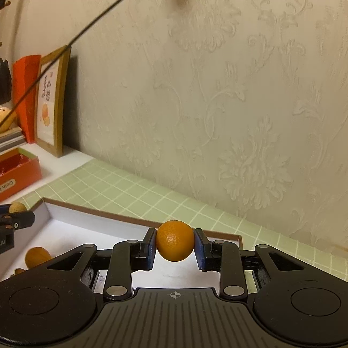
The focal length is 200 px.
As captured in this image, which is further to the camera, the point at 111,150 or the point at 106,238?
the point at 111,150

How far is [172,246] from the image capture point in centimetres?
12.4

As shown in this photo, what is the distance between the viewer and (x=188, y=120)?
0.372 meters

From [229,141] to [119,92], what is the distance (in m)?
0.285

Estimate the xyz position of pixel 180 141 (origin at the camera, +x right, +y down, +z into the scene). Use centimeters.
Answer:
(1.3, -6.5, 39.9)

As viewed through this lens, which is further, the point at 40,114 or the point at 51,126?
the point at 40,114

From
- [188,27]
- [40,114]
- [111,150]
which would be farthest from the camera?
[40,114]

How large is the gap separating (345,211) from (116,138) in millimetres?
536

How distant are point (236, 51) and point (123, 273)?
1.104 ft

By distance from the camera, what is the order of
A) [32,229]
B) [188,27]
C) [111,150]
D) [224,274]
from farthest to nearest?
[111,150], [188,27], [32,229], [224,274]

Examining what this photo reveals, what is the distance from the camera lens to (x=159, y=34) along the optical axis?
1.082 ft

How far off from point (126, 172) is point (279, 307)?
455 millimetres

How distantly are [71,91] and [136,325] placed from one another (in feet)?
2.232

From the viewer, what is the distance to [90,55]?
0.449 metres

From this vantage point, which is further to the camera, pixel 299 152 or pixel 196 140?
pixel 196 140

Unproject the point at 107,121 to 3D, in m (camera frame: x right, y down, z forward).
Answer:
(-0.175, -0.141, 0.500)

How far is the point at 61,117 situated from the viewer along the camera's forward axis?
1.702 feet

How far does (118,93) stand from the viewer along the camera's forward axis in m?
0.444

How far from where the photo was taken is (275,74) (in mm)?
254

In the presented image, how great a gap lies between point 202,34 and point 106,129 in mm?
343

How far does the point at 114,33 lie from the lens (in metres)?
0.384

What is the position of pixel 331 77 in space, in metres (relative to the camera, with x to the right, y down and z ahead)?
(0.231, -0.148, 0.202)

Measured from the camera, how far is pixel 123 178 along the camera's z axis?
44.6 cm
